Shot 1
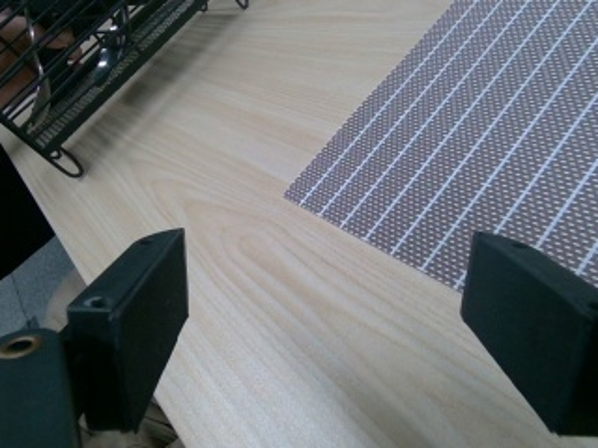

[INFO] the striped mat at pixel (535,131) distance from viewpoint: 150 mm.
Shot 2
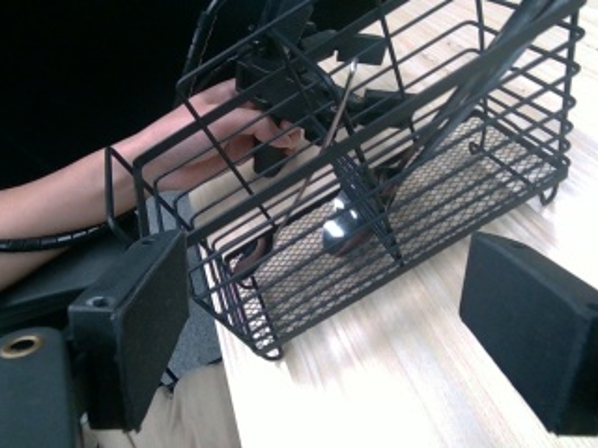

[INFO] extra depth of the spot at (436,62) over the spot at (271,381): 118 mm.
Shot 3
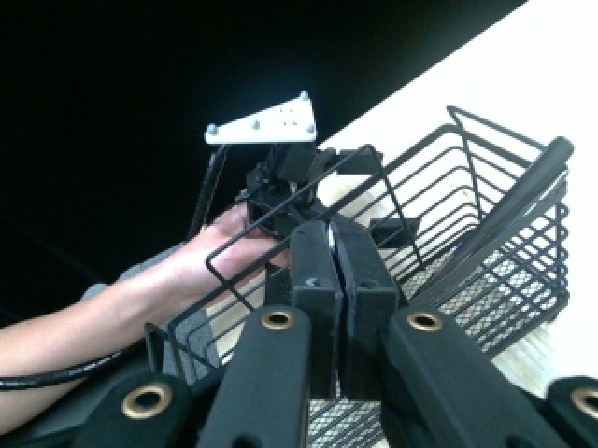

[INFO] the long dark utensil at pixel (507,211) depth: 189 mm.
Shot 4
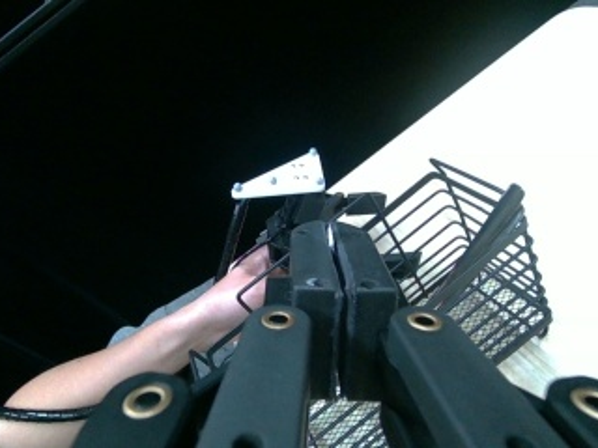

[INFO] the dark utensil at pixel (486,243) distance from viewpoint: 229 mm.
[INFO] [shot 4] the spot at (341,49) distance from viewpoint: 1056 mm.
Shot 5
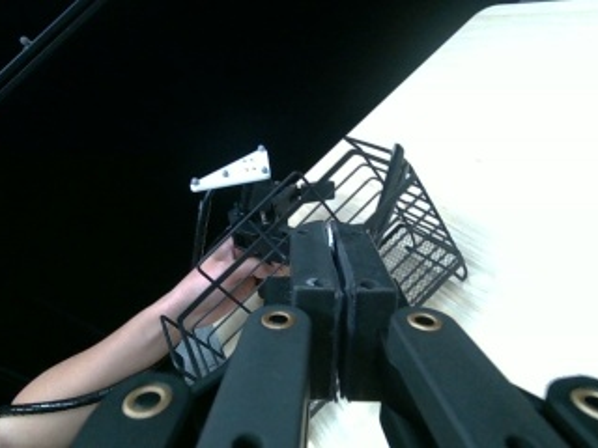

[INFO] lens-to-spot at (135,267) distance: 1254 mm.
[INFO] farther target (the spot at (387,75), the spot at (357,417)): The spot at (387,75).
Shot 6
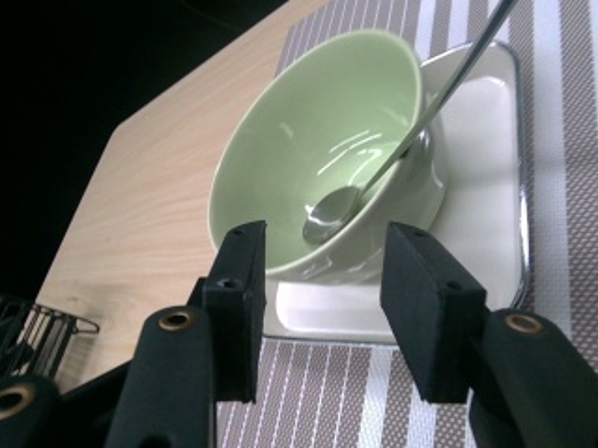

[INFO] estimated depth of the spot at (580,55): 181 mm.
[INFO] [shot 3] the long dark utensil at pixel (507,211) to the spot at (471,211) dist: 162 mm.
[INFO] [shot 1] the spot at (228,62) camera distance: 292 mm.
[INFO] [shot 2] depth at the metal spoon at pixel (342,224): 254 mm.
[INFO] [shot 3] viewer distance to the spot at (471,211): 343 mm.
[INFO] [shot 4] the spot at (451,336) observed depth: 68 mm.
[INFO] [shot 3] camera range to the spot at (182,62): 955 mm.
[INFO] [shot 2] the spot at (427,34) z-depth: 400 mm.
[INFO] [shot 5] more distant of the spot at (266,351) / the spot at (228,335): The spot at (228,335).
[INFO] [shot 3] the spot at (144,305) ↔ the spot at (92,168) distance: 887 mm.
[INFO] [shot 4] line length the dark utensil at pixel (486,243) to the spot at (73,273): 1242 mm.
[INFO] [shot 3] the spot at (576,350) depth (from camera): 250 mm.
